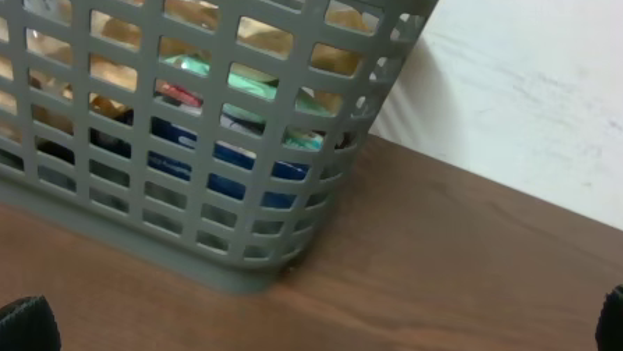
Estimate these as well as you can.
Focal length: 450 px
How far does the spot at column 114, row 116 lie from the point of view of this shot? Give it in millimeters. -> 257 mm
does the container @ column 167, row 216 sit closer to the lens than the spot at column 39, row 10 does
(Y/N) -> N
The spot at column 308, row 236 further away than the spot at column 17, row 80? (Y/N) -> Y
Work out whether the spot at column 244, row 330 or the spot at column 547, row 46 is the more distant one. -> The spot at column 547, row 46
